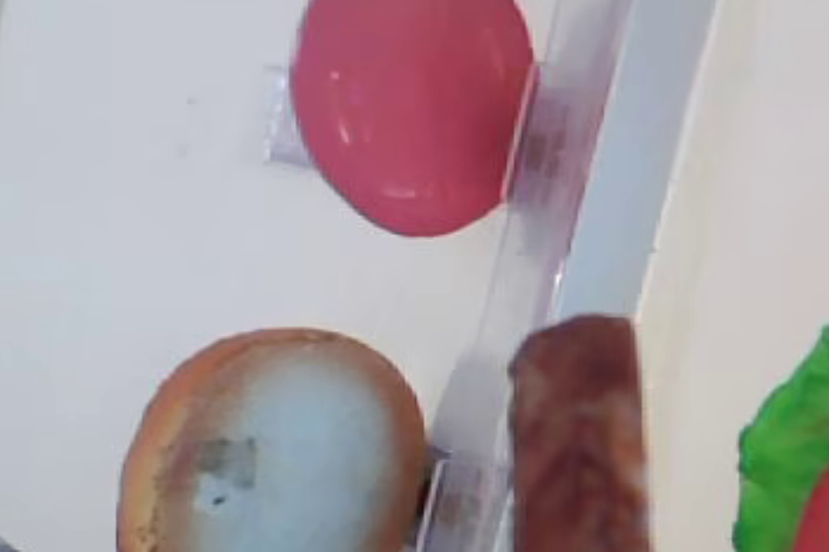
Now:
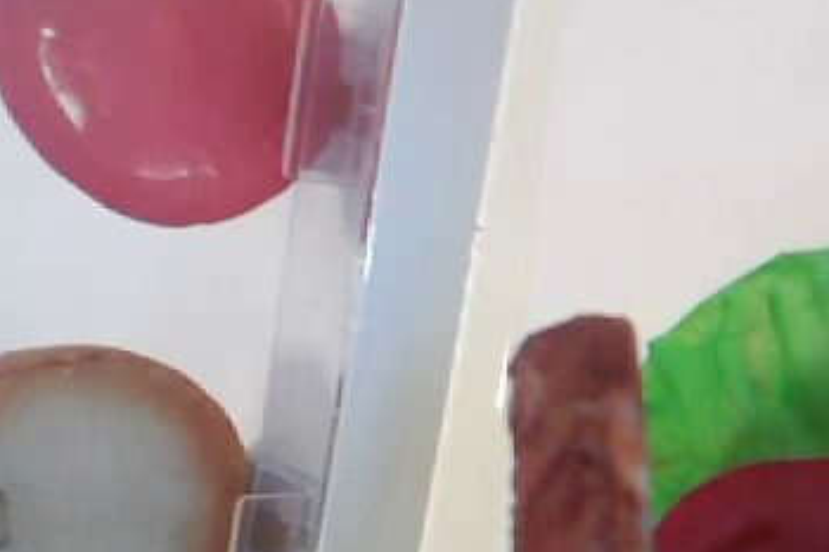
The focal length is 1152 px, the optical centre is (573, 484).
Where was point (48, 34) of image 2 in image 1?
[335, 77]
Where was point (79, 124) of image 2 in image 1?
[348, 147]
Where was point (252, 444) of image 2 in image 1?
[430, 426]
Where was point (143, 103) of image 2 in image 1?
[395, 135]
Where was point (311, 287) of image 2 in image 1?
[495, 297]
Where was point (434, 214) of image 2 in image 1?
[621, 235]
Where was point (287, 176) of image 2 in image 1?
[493, 203]
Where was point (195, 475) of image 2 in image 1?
[390, 446]
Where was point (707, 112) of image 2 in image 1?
out of view
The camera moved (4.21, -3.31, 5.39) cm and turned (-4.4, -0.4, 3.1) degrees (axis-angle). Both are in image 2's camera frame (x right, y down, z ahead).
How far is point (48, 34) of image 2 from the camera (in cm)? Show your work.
In image 1: (335, 77)
Lens distortion: small
Without the rotation = (335, 77) rotated by (4.4, 0.4, -3.1) degrees = (312, -11)
Parallax in x = 312 - 48 = 264 px
Pixels from centre = 312 - 573 = -261 px
Depth = (focal length · move right - pixels from centre · move ahead) / parallax = (1152 · 4.21 - (-261) · 5.39) / 264 = (4849.92 - (-1406.79)) / 264 = 6256.71 / 264 = 23.7 cm
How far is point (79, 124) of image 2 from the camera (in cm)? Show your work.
In image 1: (348, 147)
Lens distortion: small
Without the rotation = (348, 147) rotated by (4.4, 0.4, -3.1) degrees = (330, 62)
Parallax in x = 330 - 79 = 251 px
Pixels from centre = 330 - 573 = -243 px
Depth = (focal length · move right - pixels from centre · move ahead) / parallax = (1152 · 4.21 - (-243) · 5.39) / 251 = (4849.92 - (-1309.77)) / 251 = 6159.69 / 251 = 24.5 cm
